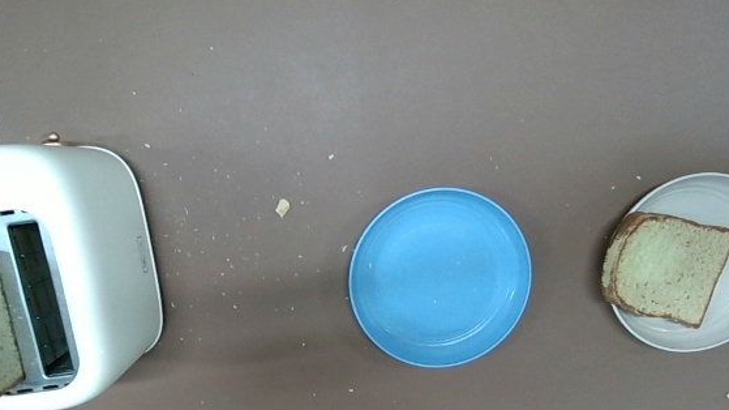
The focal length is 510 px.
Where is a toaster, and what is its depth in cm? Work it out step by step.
Location: (58, 209)
Endpoints: (15, 144), (69, 407)
Apparent size = sqrt((69 - 15)**2 + (407 - 144)**2) = 268 px
Actual size ~ 21.6 cm
Depth = focal length * actual size / apparent size = 510 * 21.6 / 268 = 41.1 cm
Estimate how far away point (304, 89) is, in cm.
52.9
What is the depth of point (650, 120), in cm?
53.9
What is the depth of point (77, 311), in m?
0.406
